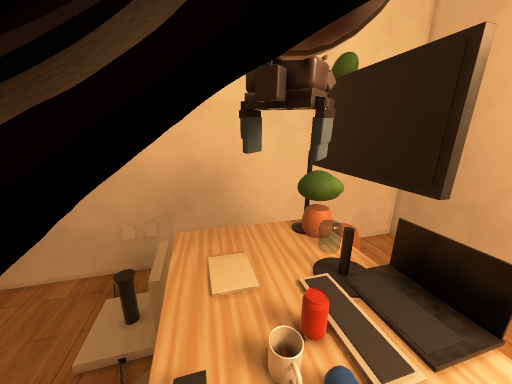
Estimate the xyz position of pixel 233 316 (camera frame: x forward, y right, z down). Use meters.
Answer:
(0.611, -0.065, 0.361)

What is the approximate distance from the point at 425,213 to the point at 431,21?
1.97 metres

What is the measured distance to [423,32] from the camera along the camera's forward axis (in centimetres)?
213.9

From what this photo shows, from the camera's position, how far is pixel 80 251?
1798 millimetres

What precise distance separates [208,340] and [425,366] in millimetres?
515

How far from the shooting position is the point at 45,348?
125.8cm

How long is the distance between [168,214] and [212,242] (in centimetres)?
107.5

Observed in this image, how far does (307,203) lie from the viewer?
1.12 m

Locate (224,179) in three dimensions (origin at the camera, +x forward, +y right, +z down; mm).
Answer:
(1976, -295, -117)

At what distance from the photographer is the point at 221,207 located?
2041 millimetres

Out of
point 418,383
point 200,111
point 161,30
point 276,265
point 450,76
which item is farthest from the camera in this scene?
point 200,111

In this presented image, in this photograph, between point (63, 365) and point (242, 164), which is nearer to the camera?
point (63, 365)

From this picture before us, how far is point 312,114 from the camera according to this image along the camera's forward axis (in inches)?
80.51

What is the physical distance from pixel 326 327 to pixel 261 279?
0.856 ft

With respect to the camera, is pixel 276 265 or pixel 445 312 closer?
pixel 445 312

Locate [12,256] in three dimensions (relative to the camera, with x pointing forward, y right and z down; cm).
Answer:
(1.3, -1.6, 0.4)

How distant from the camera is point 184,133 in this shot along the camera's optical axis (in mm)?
1778

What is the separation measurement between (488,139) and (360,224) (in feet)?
4.43

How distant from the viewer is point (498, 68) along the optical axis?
1690 mm

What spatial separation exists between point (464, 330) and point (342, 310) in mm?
309

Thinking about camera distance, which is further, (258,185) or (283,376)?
(258,185)

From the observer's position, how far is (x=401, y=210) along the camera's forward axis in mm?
2578

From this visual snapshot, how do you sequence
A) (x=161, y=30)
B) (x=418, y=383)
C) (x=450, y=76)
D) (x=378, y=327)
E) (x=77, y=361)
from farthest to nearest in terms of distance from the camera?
(x=77, y=361), (x=378, y=327), (x=418, y=383), (x=450, y=76), (x=161, y=30)
